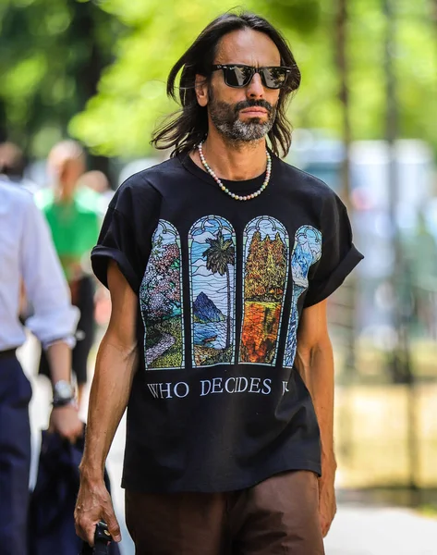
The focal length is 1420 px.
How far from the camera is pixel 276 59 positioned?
13.6 ft

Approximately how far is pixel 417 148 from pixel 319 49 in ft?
62.2

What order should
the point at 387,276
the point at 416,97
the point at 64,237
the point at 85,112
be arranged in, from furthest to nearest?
1. the point at 416,97
2. the point at 387,276
3. the point at 85,112
4. the point at 64,237

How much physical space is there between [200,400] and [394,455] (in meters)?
7.50

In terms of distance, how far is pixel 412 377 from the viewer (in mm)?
10359

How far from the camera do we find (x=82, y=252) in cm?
1072

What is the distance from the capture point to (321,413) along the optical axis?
428 centimetres

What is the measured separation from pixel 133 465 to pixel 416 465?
6.03 metres

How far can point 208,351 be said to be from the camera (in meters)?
3.95

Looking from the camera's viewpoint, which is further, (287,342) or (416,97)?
(416,97)

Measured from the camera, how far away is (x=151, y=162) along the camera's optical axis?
929 inches

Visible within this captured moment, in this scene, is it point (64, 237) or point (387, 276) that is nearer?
point (64, 237)

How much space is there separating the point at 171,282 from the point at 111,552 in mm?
1195

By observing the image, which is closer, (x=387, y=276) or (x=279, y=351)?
(x=279, y=351)

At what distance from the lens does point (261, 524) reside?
155 inches

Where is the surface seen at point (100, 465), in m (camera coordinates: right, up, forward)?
(-0.33, -0.53, 3.98)

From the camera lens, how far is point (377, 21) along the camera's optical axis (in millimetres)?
14992

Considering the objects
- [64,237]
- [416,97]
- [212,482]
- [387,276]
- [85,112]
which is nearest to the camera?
[212,482]

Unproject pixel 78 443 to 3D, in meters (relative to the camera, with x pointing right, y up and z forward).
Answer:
(-0.49, -0.59, 5.01)

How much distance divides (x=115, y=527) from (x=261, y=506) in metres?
0.42

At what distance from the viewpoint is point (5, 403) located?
16.3ft

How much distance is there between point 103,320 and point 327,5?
784 centimetres

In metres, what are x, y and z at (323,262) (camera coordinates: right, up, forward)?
(0.31, 0.05, 4.20)
